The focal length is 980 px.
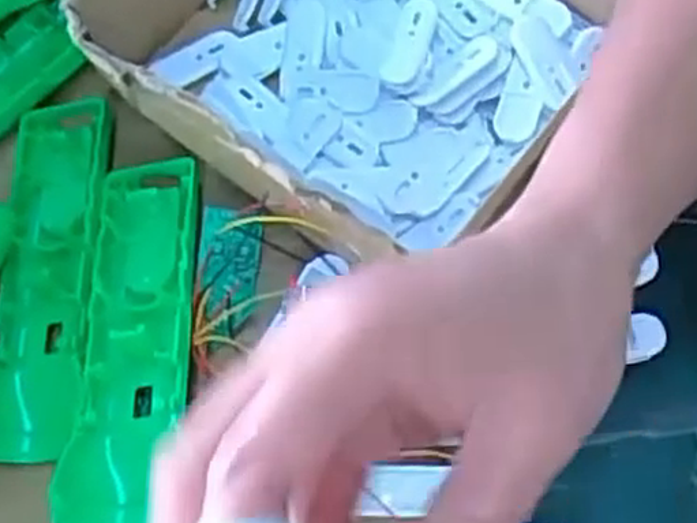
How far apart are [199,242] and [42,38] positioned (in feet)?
0.461

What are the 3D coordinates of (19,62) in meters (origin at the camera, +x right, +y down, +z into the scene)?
(-0.159, -0.098, 0.497)

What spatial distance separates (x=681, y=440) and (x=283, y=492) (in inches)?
10.11

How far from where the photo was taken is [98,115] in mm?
472

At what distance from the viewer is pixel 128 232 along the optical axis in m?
0.442

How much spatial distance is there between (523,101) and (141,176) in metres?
0.180

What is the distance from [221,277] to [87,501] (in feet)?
0.343

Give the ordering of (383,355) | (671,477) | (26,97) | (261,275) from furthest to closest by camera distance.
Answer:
(26,97) → (261,275) → (671,477) → (383,355)

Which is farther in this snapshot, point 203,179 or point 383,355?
point 203,179

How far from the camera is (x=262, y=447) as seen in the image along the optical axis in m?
0.197

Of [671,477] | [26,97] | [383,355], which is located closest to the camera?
[383,355]

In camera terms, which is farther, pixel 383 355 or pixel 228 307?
pixel 228 307

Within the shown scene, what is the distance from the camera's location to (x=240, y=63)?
1.586 feet

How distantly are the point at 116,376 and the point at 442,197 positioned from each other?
15.5 cm

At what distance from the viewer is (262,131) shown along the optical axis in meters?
0.461

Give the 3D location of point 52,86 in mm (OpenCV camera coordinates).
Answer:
(-143, -85, 494)

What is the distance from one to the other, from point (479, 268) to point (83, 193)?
0.940ft

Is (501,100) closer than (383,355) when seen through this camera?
No

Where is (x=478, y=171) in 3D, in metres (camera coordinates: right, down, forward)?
(0.059, -0.041, 0.441)

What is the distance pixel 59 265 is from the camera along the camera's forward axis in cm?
45.8

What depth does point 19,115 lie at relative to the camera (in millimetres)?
490

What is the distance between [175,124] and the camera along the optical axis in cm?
43.6

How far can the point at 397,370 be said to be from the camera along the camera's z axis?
0.681 feet
